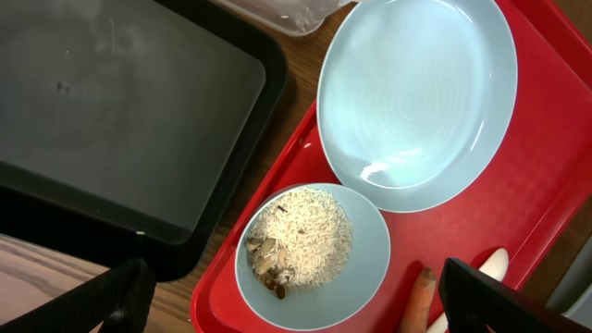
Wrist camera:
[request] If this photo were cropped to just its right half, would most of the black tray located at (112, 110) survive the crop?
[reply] No.
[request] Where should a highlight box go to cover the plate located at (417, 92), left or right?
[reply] Right.
